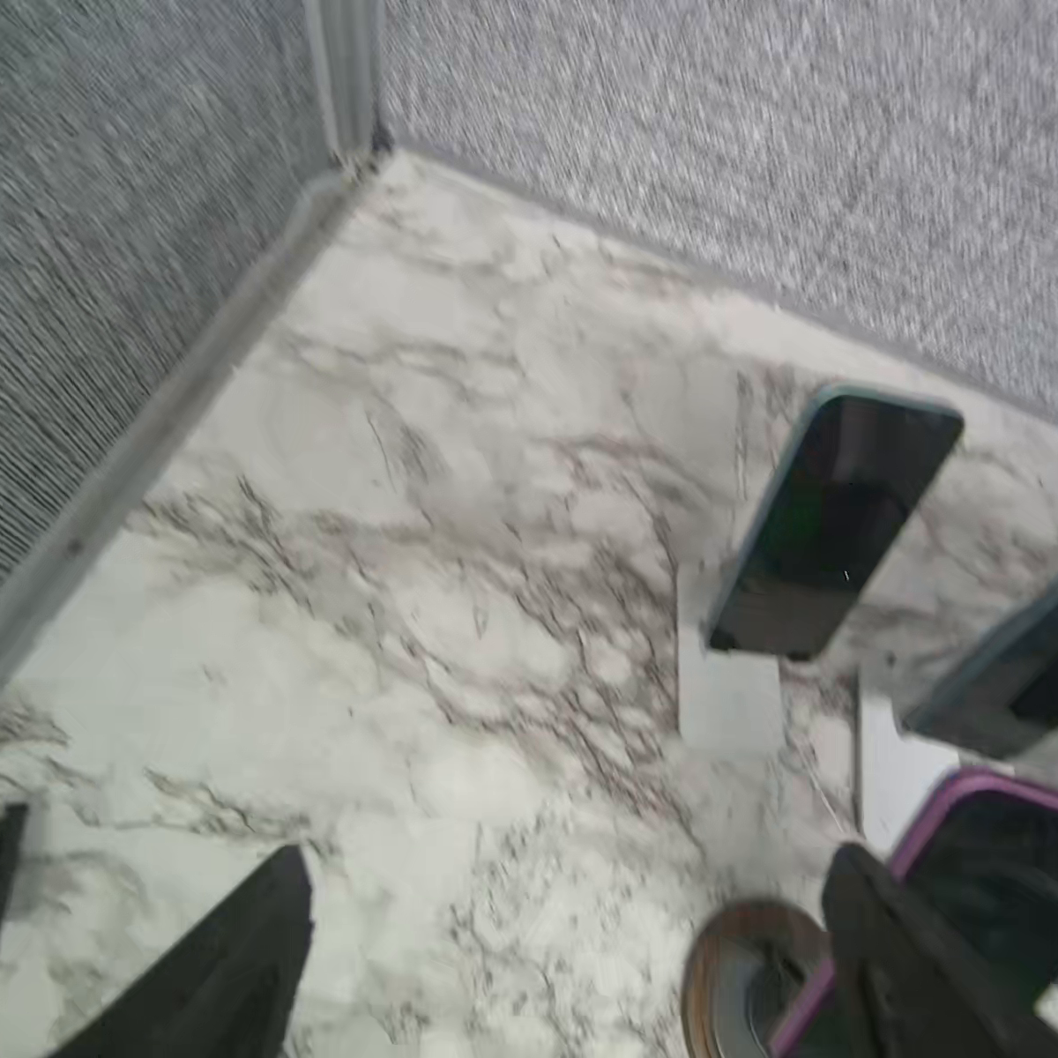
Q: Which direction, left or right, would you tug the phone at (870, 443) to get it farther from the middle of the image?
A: Right.
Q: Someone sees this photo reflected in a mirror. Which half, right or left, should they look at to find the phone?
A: Left.
